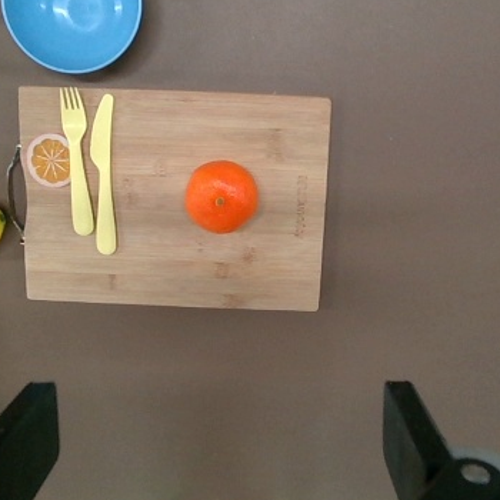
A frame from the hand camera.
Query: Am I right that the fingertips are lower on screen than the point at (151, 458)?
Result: No
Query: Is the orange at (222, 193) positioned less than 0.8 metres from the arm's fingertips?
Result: Yes
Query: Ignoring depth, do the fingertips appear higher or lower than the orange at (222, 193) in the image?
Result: Lower
